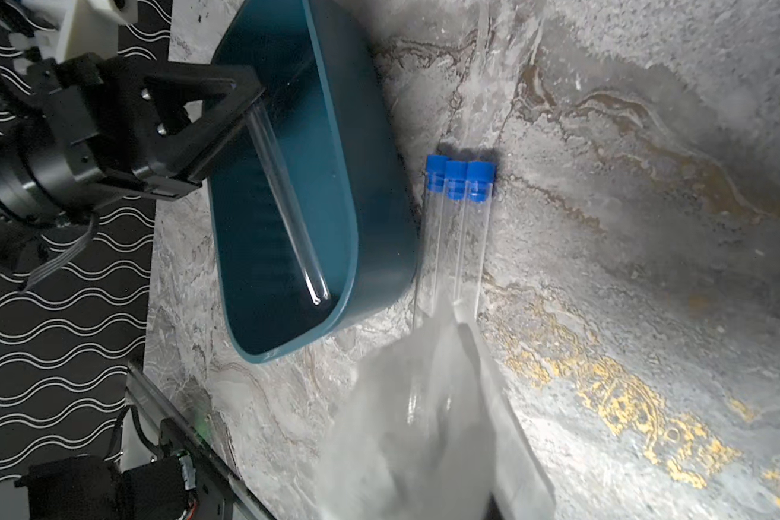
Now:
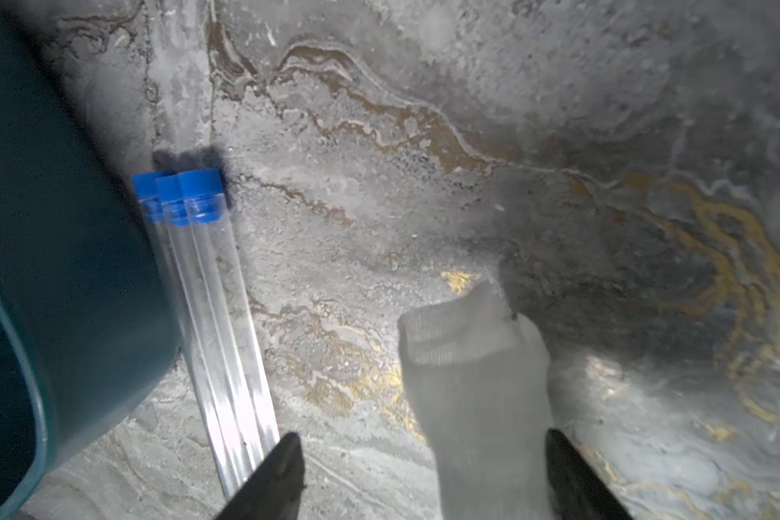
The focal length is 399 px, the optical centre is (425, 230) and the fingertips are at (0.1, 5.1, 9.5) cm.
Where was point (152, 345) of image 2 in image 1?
[384, 286]
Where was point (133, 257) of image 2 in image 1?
[399, 213]
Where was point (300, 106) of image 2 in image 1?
[586, 136]
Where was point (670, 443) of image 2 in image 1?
out of view
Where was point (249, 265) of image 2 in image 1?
[491, 243]
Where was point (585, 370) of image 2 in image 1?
out of view
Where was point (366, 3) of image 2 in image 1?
[676, 75]
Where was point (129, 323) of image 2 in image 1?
[376, 264]
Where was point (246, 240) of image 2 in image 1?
[496, 224]
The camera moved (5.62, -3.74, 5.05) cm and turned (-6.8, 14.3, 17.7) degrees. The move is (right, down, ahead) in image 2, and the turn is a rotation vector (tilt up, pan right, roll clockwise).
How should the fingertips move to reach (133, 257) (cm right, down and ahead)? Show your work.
Match in image 1: (399, 213)
Lens distortion: small
Without the rotation = (399, 213) rotated by (6.8, -14.3, -17.7) degrees = (284, 189)
Parallax in x = 284 − 133 = 151 px
Pixels from centre = 284 − 425 = -141 px
Depth = (focal length × move right − pixels from centre × move ahead) ÷ parallax = (399 × 5.62 − (-141) × 5.05) ÷ 151 = (2242.38 − (-712.05)) ÷ 151 = 2954.43 ÷ 151 = 19.6 cm
Right of the camera = (x − centre x) × depth ÷ focal length = (133 − 425) × 19.6 ÷ 399 = -14.3 cm
Down from the camera = (y − centre y) × depth ÷ focal length = (257 − 230) × 19.6 ÷ 399 = 1.3 cm
Offset = (right, down, depth) − fingertips = (-14.3, 1.3, 19.6) − (0.1, 5.1, 9.5) = (-14.4, -3.8, 10.1) cm
Between the fingers? no
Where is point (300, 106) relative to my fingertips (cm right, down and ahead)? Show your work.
Match in image 1: (586, 136)
Lens distortion: small
Without the rotation = (586, 136) rotated by (6.8, -14.3, -17.7) degrees = (442, 62)
Parallax in x = 442 − 300 = 142 px
Pixels from centre = 442 − 425 = 17 px
Depth = (focal length × move right − pixels from centre × move ahead) ÷ parallax = (399 × 5.62 − 17 × 5.05) ÷ 142 = (2242.38 − 85.85) ÷ 142 = 2156.53 ÷ 142 = 15.2 cm
Right of the camera ≈ -4.7 cm
Down from the camera ≈ -4.4 cm
Offset = (right, down, depth) − fingertips = (-4.7, -4.4, 15.2) − (0.1, 5.1, 9.5) = (-4.8, -9.5, 5.7) cm
Between the fingers? no
